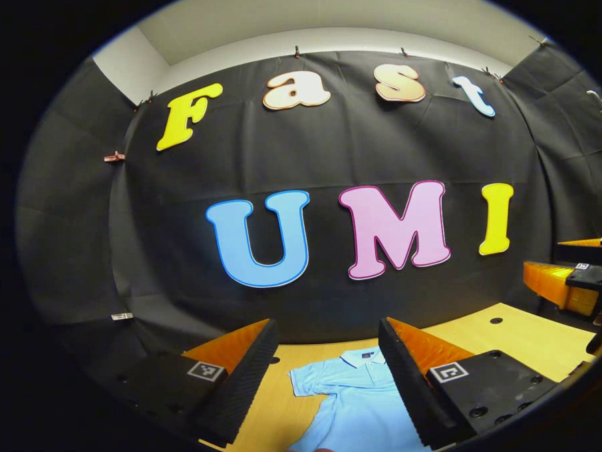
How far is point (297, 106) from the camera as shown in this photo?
0.642 m

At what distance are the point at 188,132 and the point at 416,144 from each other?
33.11 inches

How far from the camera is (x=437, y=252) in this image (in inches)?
23.20

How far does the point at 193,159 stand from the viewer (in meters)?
0.662

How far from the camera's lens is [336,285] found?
2.090 ft

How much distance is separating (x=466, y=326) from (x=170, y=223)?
1157mm

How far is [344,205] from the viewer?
625mm

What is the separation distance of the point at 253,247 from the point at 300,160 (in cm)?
34.3

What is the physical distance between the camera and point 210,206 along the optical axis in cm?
65.9

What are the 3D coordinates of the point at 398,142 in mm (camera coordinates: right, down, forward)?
(316, -319, 606)

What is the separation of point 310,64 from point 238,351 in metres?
1.004

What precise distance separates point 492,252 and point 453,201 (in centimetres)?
29.5

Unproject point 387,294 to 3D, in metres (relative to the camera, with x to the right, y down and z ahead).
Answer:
(0.276, 0.257, 0.619)

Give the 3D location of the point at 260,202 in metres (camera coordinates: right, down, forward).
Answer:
(-0.127, -0.083, 0.647)

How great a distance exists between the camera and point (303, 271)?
643mm

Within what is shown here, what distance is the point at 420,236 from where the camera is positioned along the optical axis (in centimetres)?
59.5

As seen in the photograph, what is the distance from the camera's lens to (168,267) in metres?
0.668

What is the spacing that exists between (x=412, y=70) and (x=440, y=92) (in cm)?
17.2
